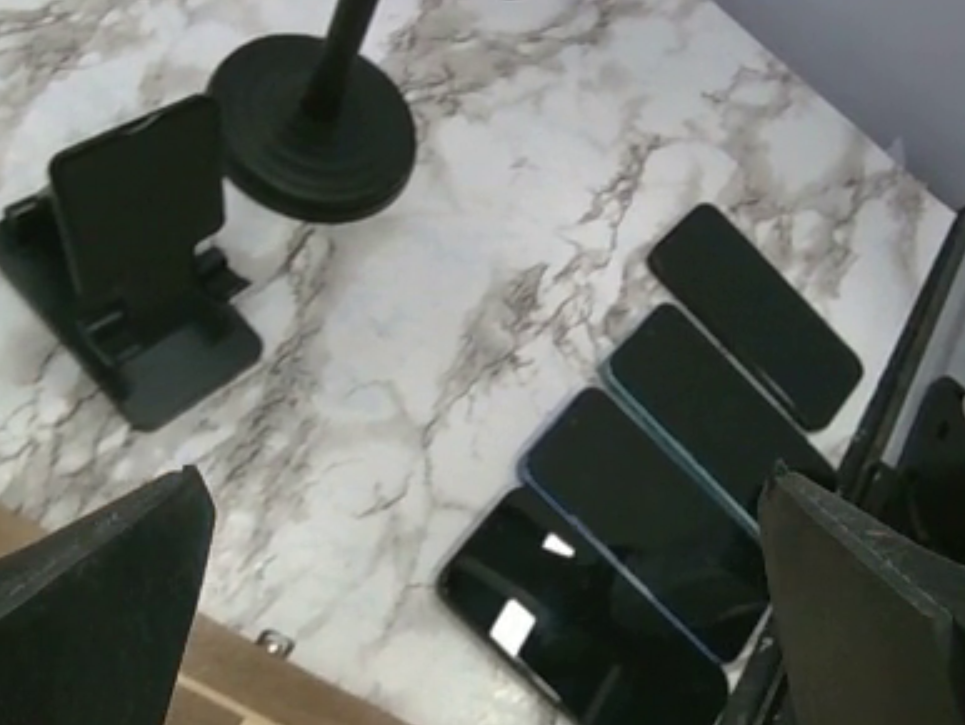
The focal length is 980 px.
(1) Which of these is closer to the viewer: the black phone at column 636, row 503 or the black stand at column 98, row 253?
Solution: black stand
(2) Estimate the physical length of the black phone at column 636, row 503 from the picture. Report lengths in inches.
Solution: 5.7
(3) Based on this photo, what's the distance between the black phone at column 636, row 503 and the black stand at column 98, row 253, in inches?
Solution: 10.8
